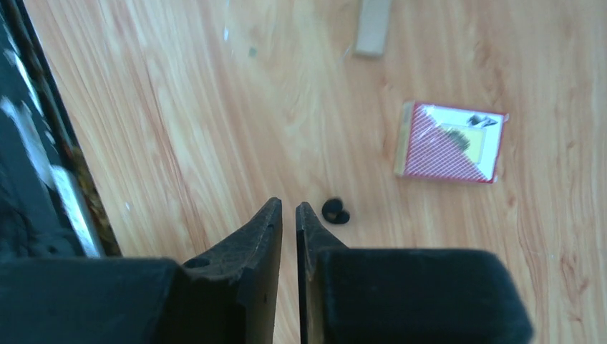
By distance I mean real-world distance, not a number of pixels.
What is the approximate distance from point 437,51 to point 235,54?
181 millimetres

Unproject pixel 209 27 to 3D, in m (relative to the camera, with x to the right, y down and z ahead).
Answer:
(-0.074, -0.116, 0.248)

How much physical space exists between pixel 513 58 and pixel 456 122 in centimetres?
9.5

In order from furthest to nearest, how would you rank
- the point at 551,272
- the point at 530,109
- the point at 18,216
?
the point at 551,272 → the point at 530,109 → the point at 18,216

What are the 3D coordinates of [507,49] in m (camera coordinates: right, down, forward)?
(0.195, -0.114, 0.287)

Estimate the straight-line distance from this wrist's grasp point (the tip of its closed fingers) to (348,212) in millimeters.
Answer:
142

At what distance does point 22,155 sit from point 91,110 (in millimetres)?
63

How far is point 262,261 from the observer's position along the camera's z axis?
0.298 ft

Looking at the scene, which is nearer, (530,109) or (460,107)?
(460,107)

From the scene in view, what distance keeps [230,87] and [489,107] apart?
0.797 feet

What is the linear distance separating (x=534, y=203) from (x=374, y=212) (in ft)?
0.57

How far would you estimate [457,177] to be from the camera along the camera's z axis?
0.902 ft

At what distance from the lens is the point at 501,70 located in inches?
11.38

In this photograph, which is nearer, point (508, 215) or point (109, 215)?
point (109, 215)

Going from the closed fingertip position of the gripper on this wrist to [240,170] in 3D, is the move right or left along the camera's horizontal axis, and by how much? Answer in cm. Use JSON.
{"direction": "left", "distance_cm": 4.6}

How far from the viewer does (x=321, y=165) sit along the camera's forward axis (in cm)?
27.7

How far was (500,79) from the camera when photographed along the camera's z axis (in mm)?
290

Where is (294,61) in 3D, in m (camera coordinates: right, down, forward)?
(-0.005, -0.093, 0.261)

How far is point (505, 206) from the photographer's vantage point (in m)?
0.31

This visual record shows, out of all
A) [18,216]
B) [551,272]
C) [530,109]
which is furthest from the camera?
[551,272]

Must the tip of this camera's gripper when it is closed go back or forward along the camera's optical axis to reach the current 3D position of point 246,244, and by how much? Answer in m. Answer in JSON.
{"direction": "back", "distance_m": 0.058}

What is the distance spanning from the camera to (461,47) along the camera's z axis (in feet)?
0.92

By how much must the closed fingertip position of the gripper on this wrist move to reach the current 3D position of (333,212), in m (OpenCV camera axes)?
(0.036, 0.020, 0.129)

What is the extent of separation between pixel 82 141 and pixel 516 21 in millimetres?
397

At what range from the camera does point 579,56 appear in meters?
0.30

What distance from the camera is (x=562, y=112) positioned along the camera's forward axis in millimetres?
304

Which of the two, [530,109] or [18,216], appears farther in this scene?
[530,109]
